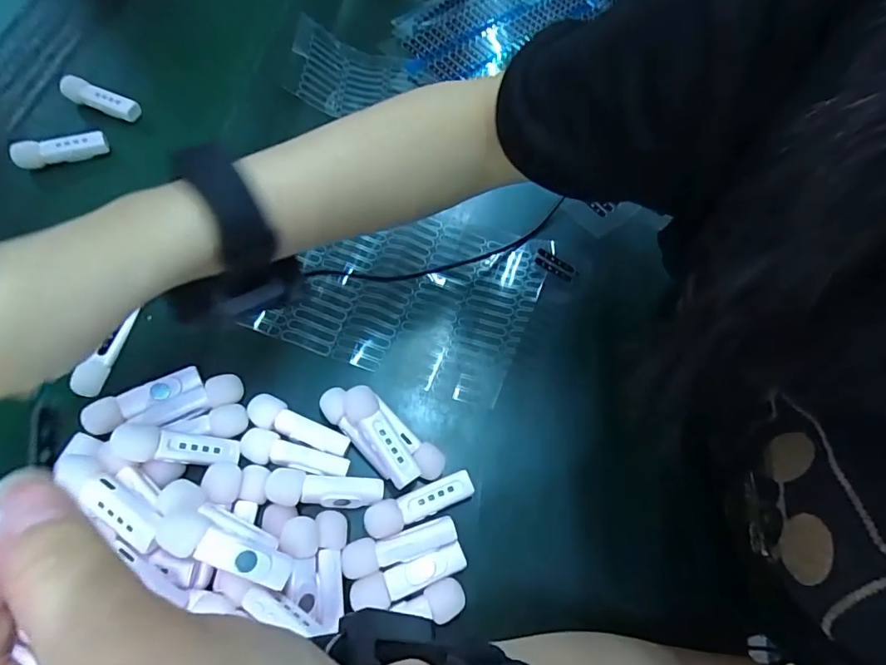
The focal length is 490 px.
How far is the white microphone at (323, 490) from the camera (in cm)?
27.9
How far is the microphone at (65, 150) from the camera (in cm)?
38.7
